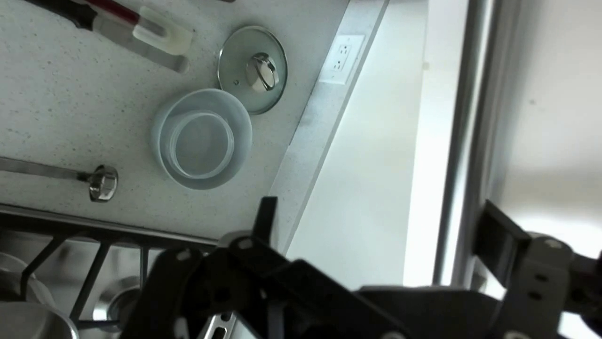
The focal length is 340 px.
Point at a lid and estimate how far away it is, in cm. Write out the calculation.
Pixel: (251, 65)
Edges: (225, 41), (282, 93)
Apparent span = √((282 − 225)² + (93 − 41)²) = 77 px
Real span ≈ 16.3 cm
Distance from the camera = focal length × real span / apparent span = 340 × 16.3 / 77 = 72.0 cm
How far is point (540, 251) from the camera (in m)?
0.109
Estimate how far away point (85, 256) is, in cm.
58.4
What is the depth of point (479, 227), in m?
0.144
